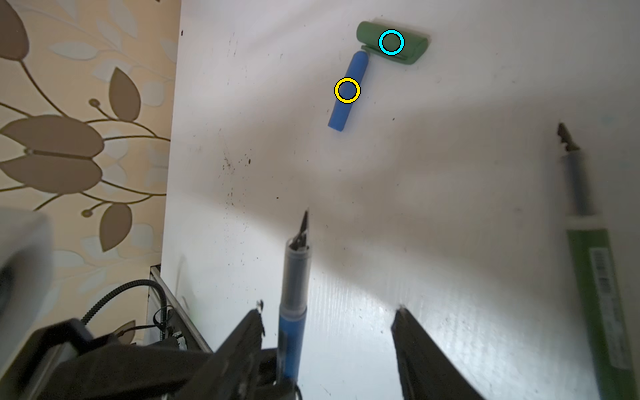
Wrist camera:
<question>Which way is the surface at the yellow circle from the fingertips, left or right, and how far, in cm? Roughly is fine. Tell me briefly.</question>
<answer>2 centimetres right, more or less.</answer>
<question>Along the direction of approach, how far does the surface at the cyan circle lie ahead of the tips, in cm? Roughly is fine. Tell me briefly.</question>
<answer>It's 12 centimetres.</answer>
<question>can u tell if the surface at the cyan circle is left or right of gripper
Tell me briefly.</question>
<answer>Right, as far as I can tell.</answer>
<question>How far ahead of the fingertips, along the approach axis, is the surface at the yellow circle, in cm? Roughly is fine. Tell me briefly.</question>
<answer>13 centimetres ahead.</answer>
